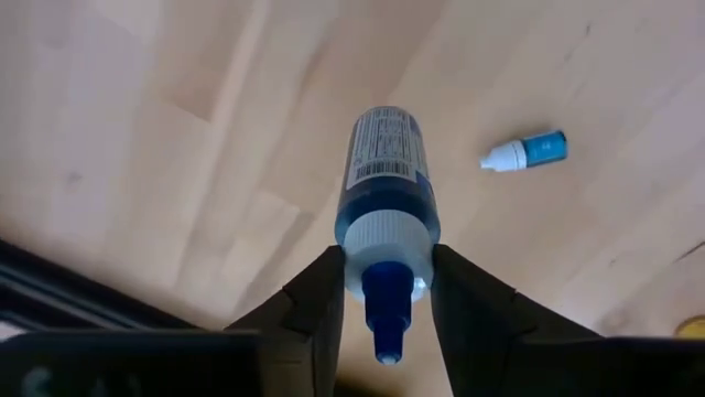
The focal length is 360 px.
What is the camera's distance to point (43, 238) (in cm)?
28.4

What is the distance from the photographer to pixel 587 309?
27.9 cm

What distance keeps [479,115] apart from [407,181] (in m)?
0.126

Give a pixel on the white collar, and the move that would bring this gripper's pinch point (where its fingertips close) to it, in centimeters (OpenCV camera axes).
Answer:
(380, 234), offset (-0.3, -1.0, -0.7)

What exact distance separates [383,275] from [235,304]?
242mm

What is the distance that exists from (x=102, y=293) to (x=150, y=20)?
0.744 ft

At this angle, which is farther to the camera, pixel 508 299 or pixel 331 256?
pixel 331 256

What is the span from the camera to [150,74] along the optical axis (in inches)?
8.72

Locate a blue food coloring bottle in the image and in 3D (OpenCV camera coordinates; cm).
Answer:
(386, 178), at (1.0, -0.8, 11.8)

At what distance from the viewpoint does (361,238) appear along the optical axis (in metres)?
0.104

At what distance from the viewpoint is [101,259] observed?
0.290 m

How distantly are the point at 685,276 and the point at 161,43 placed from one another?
0.392 metres

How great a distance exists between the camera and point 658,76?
20.2 cm

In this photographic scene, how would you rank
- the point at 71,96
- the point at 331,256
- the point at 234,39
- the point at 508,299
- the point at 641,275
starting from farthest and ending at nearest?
1. the point at 641,275
2. the point at 71,96
3. the point at 234,39
4. the point at 331,256
5. the point at 508,299

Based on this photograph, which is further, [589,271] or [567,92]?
[589,271]

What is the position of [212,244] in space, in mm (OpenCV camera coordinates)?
(-111, 32, 275)

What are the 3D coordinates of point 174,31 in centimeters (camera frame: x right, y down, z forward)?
(-10.7, -10.1, 20.9)

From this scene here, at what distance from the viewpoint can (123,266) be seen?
11.48 inches

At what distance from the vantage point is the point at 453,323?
8.3cm
